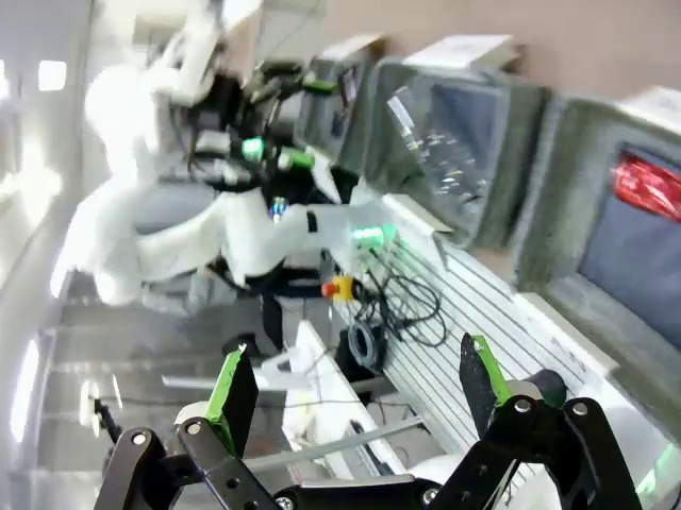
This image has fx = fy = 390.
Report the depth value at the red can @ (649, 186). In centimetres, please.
Estimated at 27.6 cm.
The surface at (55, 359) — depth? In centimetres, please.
Somewhere near 274.3 cm.
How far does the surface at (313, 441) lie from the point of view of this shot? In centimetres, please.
About 117.7 cm.
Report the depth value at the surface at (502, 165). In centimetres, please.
39.5 cm or so.
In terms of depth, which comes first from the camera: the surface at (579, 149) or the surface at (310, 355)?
It looks like the surface at (579, 149) is nearer.
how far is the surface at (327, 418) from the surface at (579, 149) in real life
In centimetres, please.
It comes to 98.1 cm.
